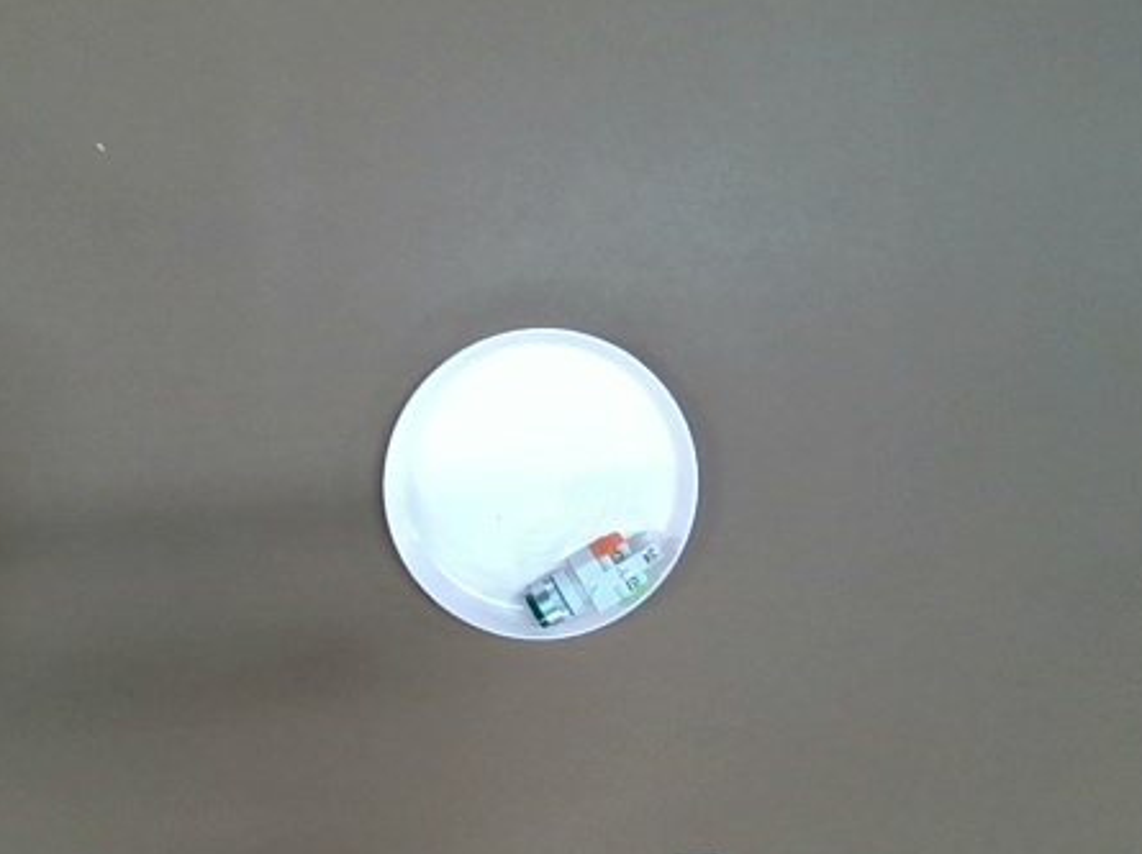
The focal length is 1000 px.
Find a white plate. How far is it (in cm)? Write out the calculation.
Pixel: (540, 442)
Opposite edges: (383, 483), (696, 483)
Size in pixels = 696 − 383 = 313 px
Actual size ≈ 18.4 cm
Depth = focal length × actual size / size in pixels = 1000 × 18.4 / 313 = 58.8 cm
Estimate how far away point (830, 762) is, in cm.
62.8
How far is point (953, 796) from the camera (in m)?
0.631
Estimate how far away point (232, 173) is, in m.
0.570
